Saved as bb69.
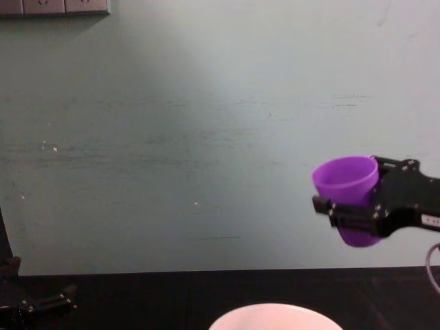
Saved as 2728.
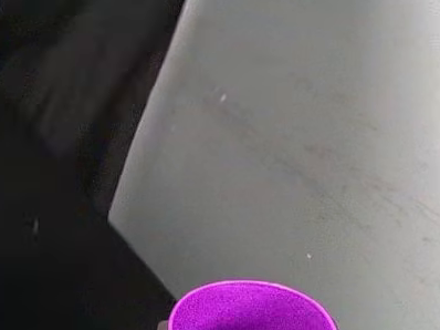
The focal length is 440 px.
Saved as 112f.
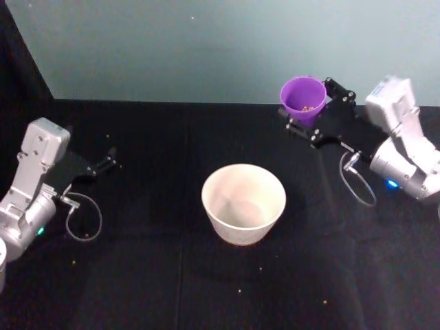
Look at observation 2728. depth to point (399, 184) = 66cm
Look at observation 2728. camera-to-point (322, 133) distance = 74cm
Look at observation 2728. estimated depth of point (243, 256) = 82cm
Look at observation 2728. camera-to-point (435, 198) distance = 63cm
